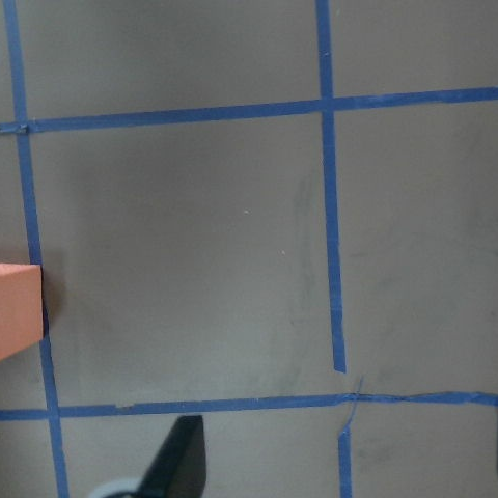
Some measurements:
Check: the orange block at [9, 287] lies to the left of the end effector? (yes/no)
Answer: yes
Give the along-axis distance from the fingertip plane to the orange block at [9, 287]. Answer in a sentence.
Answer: The remaining forward travel before the fingers are even with the orange block at [9, 287] is 196 mm.
